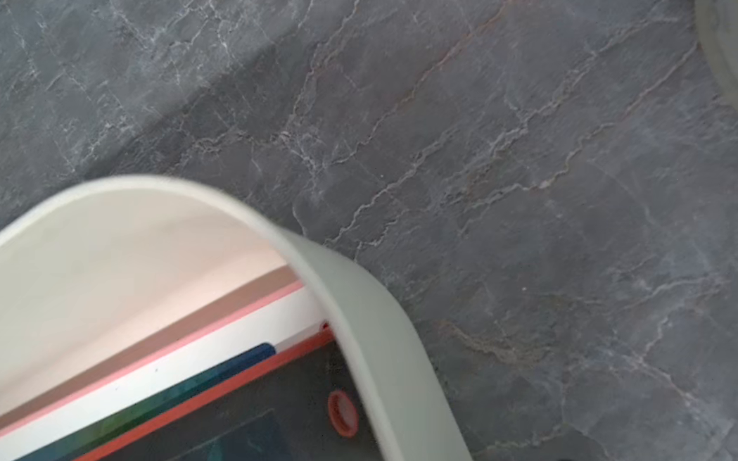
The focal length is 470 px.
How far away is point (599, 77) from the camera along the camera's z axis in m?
0.14

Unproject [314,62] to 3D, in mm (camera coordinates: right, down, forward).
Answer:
(-19, -54, 165)

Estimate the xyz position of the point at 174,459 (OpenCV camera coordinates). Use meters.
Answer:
(-0.057, 0.063, 0.138)

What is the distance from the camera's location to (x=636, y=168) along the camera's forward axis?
13.1cm

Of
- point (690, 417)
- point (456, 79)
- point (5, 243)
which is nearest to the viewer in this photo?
point (5, 243)

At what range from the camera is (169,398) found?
5.61 inches

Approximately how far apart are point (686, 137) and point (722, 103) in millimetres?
12

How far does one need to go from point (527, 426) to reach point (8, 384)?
16.2cm

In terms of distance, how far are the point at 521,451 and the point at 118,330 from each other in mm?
126

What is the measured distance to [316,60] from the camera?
164 millimetres

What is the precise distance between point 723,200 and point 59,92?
23.9 cm

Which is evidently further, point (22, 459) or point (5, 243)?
point (22, 459)

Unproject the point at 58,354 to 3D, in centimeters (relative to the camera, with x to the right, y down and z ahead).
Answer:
(-9.7, 3.6, 14.7)

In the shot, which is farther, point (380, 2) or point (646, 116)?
point (380, 2)

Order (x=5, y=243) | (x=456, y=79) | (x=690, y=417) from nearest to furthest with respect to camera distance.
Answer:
1. (x=5, y=243)
2. (x=690, y=417)
3. (x=456, y=79)

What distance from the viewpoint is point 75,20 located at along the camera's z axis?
0.20 meters

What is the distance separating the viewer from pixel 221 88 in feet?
0.57

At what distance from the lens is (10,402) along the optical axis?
6.25 inches

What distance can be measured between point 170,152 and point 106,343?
6.7 centimetres

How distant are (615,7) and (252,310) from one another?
13.5cm

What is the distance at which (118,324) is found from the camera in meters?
0.15

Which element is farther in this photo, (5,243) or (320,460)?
(320,460)

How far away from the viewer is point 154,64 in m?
0.18
